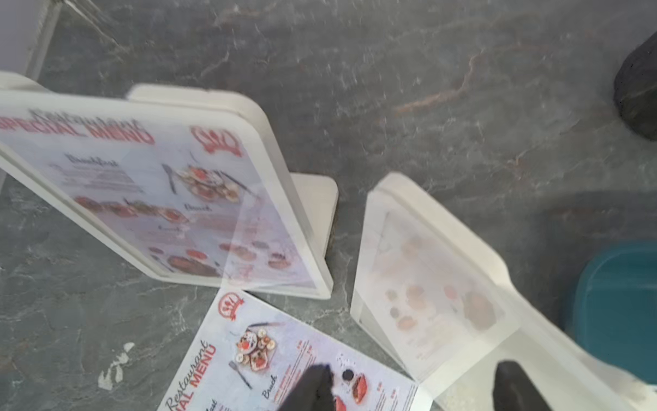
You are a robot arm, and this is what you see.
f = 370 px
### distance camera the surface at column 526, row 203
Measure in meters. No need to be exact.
Maybe 0.33 m.

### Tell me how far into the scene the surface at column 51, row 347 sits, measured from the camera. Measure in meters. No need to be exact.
Roughly 0.39 m from the viewpoint.

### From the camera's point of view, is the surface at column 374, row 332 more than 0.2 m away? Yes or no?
Yes.

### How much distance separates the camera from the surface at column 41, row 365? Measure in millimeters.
Looks like 391 mm.

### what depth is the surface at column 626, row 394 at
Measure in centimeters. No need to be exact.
The camera is 11 cm from the surface at column 626, row 394.

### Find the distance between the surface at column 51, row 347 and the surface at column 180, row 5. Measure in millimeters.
I'd say 356 mm.

